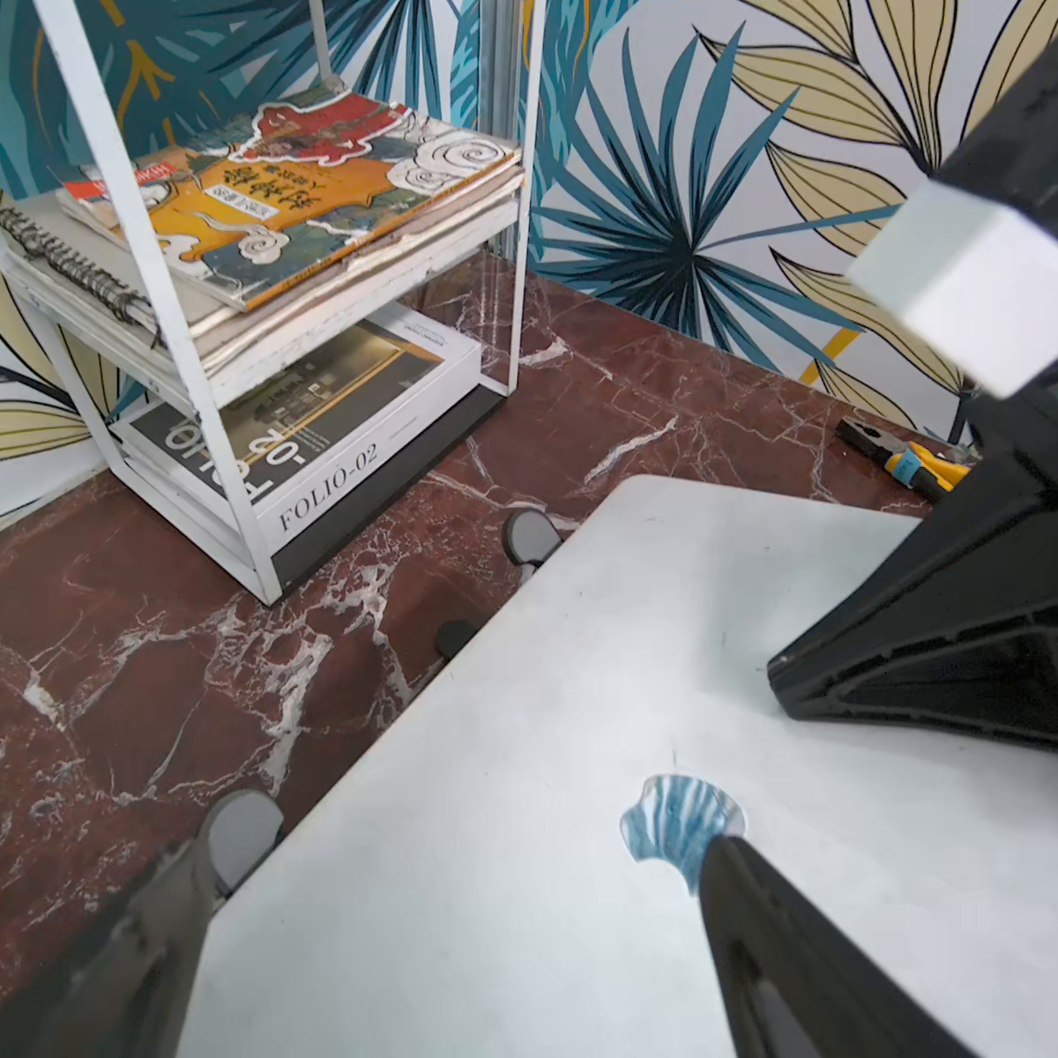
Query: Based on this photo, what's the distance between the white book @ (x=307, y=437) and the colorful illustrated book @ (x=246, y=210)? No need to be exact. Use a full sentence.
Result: The real-world distance between the white book @ (x=307, y=437) and the colorful illustrated book @ (x=246, y=210) is approximately 16 centimeters.
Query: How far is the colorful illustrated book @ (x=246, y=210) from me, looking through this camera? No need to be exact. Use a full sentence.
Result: Seen from the camera, the colorful illustrated book @ (x=246, y=210) lies at a depth of 35 centimeters.
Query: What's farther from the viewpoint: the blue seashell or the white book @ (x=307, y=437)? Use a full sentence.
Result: Depth comparison of the blue seashell and the white book @ (x=307, y=437): the farther is the white book.
